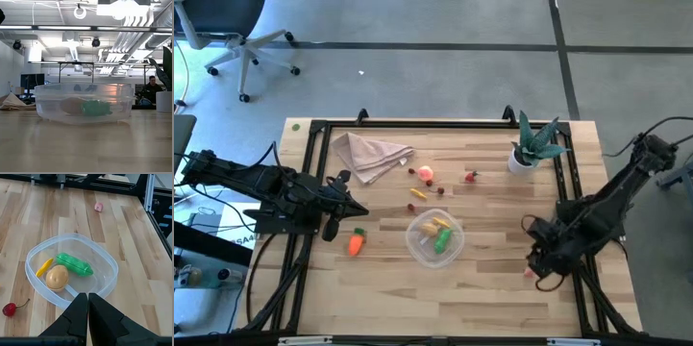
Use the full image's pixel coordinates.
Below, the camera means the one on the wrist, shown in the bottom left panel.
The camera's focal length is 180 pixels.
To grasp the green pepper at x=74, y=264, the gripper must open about 0.030 m.
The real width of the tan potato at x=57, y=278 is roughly 0.045 m.
